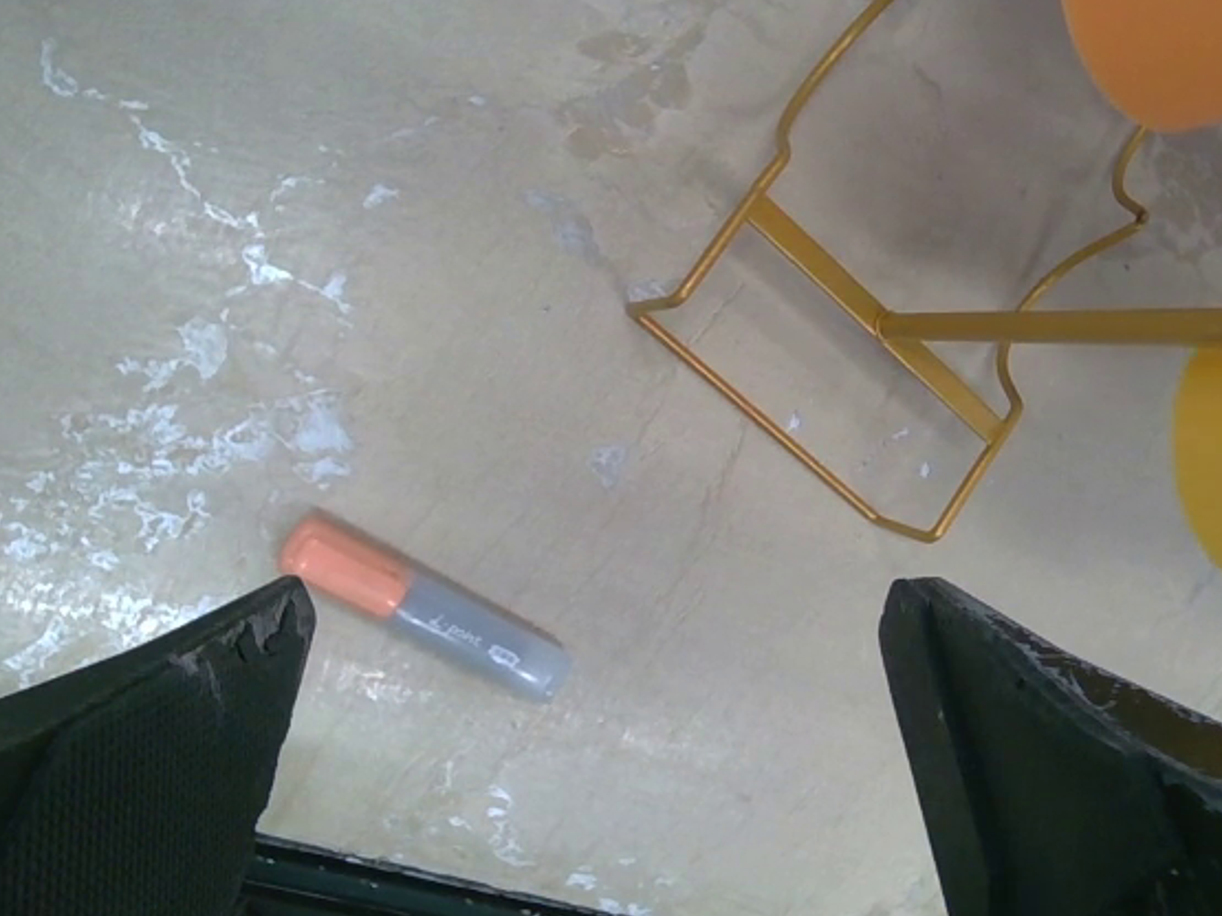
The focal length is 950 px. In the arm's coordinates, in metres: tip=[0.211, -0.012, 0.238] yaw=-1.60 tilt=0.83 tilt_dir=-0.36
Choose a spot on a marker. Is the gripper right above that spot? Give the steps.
Marker: at (401, 593)
Going straight down, the gripper lands at: (444, 465)
Gap right in the picture ~ -0.018 m
Gap up in the picture ~ -0.046 m
Picture right, in the arm's axes = (cos(yaw), sin(yaw)) = (cos(-1.60), sin(-1.60)) = (-0.029, -1.000)
Picture up, in the arm's axes = (-sin(yaw), cos(yaw)) = (1.000, -0.029)
Move = gap right * picture right + gap up * picture up = -0.018 * (-0.029, -1.000) + (-0.046) * (1.000, -0.029) = (-0.045, 0.019) m
Target = tip + move = (0.211, -0.012) + (-0.045, 0.019) = (0.166, 0.007) m
Length of the move = sqrt((-0.045)**2 + 0.019**2) = 0.049 m
Lined up (within 0.02 m)? 0.049 >= 0.02, so no
